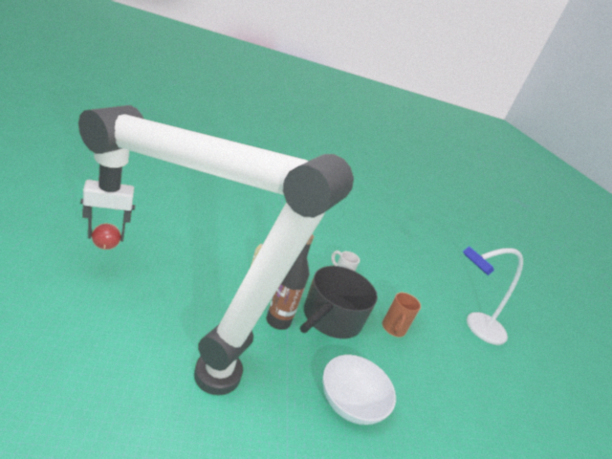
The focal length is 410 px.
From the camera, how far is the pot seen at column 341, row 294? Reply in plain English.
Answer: Looks like 1.36 metres.
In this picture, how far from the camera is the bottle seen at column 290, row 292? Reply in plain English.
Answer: I'd estimate 1.09 metres.
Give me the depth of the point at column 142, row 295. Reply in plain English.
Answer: 1.12 metres, roughly.
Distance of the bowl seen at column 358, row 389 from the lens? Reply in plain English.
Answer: It's 1.06 metres away.
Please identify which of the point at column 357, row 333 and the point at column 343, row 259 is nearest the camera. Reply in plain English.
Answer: The point at column 357, row 333 is closer to the camera.
